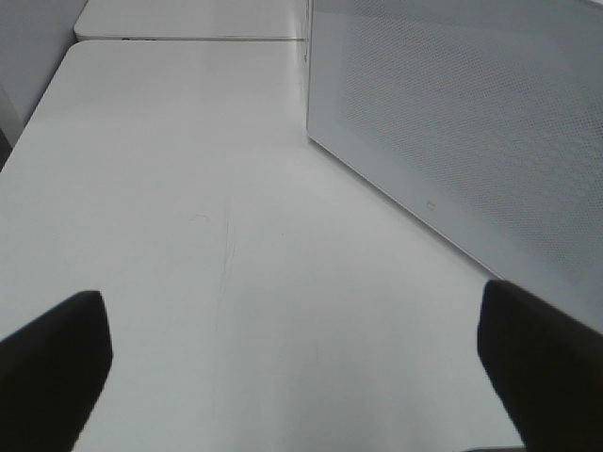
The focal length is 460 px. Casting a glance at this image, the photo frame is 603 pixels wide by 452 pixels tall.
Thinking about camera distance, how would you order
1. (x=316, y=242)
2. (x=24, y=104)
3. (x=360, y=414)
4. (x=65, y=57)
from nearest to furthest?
(x=360, y=414) < (x=316, y=242) < (x=24, y=104) < (x=65, y=57)

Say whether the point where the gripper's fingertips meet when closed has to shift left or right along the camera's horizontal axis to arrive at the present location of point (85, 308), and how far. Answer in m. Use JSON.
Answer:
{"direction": "left", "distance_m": 0.049}

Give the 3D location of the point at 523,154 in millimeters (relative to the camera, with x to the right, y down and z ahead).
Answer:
(164, -37, 344)

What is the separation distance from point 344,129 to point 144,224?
23.0 centimetres

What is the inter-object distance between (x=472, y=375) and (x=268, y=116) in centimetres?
37.8

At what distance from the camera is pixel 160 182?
0.52 meters

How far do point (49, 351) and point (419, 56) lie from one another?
348mm

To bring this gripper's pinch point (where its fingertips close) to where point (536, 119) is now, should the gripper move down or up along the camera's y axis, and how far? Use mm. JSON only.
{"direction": "up", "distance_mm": 91}

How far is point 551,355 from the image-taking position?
0.304ft

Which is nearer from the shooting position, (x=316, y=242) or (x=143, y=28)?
(x=316, y=242)

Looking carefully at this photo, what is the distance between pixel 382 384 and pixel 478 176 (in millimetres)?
185

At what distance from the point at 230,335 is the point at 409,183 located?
22.2 cm

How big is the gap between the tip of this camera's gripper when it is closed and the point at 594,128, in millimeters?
266

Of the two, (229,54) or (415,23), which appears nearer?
(415,23)

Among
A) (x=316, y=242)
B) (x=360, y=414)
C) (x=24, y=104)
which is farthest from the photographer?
(x=24, y=104)

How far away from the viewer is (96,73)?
65.9 centimetres

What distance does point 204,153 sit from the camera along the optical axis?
1.795 feet

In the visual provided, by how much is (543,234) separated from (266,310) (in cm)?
23.3

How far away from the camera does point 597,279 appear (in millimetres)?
343

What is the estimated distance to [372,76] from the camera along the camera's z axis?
1.390ft

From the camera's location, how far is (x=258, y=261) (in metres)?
0.44

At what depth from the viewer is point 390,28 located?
1.252 feet

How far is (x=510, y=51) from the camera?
0.32 metres

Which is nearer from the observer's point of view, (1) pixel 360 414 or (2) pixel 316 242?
(1) pixel 360 414

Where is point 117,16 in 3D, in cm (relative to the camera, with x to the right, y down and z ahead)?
(-29.9, -31.0, 76.9)

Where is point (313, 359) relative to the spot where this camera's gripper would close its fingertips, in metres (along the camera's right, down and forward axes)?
(0.011, 0.093, 0.258)

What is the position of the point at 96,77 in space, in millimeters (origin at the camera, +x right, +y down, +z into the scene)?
(-283, -178, 653)
